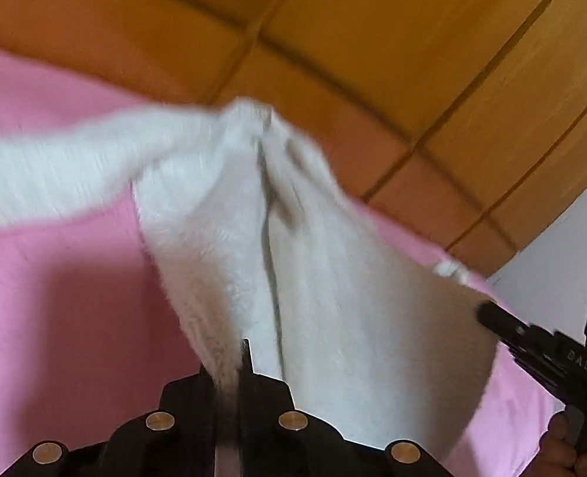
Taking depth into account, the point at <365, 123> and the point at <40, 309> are 538 millimeters apart.
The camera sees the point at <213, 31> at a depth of 402 millimeters.
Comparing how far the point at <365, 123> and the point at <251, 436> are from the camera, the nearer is the point at <251, 436>.
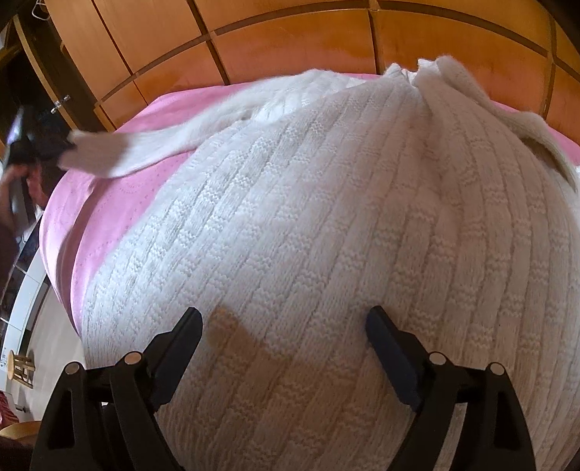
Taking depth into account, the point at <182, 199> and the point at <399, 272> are 162 millimeters apart.
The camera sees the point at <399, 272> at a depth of 105 millimeters.
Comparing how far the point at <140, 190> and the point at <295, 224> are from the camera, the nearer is the point at <295, 224>.
